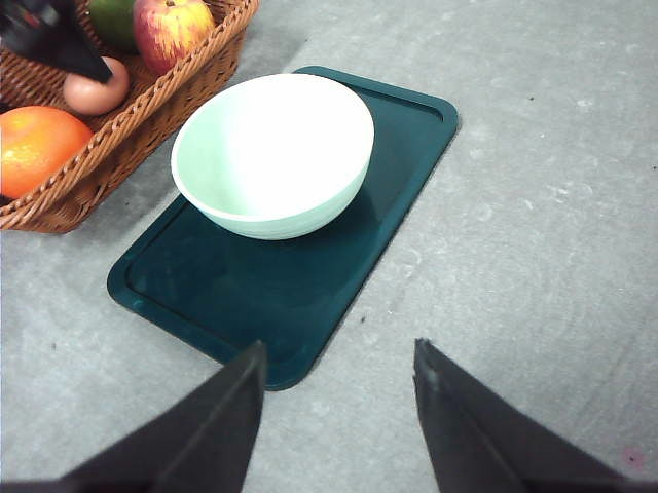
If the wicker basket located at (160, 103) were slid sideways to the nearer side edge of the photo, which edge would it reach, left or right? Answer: left
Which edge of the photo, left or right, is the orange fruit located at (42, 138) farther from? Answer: right
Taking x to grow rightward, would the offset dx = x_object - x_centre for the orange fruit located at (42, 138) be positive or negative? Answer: negative
